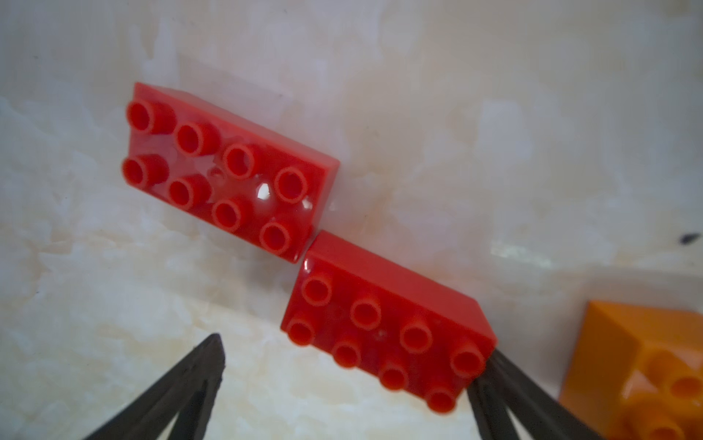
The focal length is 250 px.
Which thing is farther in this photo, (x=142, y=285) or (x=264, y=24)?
(x=142, y=285)

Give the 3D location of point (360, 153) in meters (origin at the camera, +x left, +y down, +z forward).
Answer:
(-0.006, -0.019, 0.085)

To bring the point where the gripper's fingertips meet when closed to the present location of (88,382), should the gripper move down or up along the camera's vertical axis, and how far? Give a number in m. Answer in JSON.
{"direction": "down", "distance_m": 0.040}

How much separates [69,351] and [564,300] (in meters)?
0.239

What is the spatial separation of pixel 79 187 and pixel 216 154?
8.9 cm

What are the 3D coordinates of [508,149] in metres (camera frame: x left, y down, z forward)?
(-0.052, -0.019, 0.077)

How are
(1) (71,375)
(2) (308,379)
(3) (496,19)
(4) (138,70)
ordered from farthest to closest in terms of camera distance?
(1) (71,375), (2) (308,379), (4) (138,70), (3) (496,19)

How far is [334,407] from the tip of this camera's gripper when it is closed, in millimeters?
39

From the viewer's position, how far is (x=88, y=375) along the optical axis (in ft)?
0.456

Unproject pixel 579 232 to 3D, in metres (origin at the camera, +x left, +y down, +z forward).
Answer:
(-0.076, 0.006, 0.080)

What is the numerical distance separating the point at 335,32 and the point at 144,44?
0.071m

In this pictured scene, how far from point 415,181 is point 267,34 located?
67 millimetres

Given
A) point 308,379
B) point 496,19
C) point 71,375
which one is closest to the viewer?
point 496,19

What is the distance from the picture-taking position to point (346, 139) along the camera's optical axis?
8.5 cm

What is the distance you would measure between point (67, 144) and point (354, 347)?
14.1 cm

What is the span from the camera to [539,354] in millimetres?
92

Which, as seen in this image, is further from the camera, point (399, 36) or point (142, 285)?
point (142, 285)

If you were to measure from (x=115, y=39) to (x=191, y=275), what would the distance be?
0.292 ft

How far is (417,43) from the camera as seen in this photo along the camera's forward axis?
0.075m

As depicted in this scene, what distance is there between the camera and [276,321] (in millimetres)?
108

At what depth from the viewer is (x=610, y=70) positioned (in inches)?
2.70

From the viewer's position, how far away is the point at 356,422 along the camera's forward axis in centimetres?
11.4

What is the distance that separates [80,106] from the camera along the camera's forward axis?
0.099m

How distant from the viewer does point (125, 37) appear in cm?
8.9

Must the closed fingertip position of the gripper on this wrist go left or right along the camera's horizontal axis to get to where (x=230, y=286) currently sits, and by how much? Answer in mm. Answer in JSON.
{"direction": "left", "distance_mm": 50}

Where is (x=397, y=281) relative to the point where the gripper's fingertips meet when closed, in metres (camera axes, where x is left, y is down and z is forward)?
(-0.017, -0.030, -0.015)

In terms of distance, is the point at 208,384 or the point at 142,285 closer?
the point at 208,384
